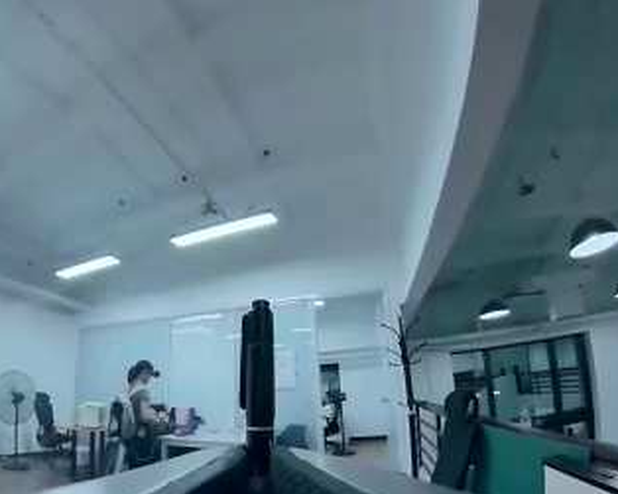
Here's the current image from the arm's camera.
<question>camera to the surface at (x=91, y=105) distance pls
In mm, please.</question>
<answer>2502 mm</answer>
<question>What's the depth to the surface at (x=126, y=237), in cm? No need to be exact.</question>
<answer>446 cm</answer>
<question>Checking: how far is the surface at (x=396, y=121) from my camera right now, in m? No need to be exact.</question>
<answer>2.43 m</answer>
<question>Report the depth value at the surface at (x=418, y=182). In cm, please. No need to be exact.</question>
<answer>224 cm</answer>
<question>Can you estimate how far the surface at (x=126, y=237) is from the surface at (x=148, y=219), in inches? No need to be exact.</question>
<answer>27 in</answer>
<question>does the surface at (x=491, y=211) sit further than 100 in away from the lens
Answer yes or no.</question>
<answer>yes</answer>
